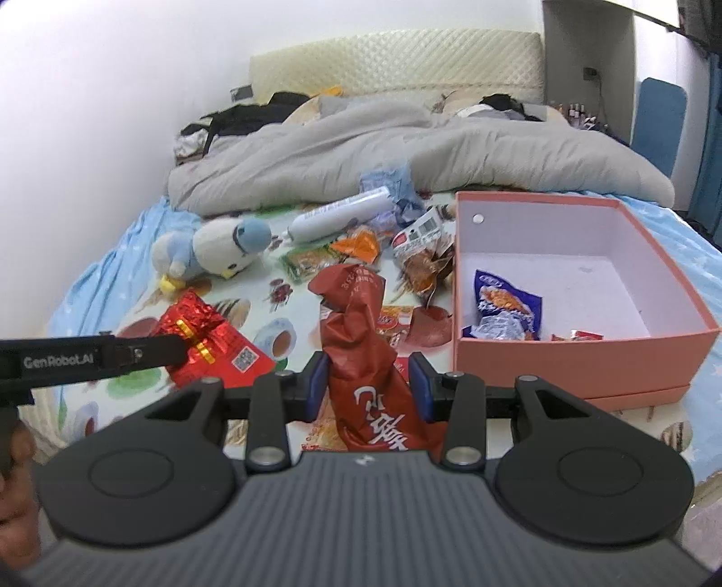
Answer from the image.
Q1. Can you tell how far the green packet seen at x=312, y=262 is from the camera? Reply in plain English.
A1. 61.3 cm from the camera.

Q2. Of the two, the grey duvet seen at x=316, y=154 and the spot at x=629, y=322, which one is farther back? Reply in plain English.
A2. My answer is the grey duvet seen at x=316, y=154.

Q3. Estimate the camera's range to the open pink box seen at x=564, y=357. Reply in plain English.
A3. Roughly 24.8 cm from the viewpoint.

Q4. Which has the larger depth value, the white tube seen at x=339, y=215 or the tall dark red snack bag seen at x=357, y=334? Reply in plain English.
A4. It would be the white tube.

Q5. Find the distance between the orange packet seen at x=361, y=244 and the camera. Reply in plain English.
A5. It's about 58.3 cm away.

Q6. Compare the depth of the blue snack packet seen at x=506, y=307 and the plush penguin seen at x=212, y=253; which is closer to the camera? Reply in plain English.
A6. The blue snack packet is closest.

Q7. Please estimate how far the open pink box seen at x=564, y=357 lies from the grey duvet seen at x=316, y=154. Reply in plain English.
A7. Looks like 78.6 cm.

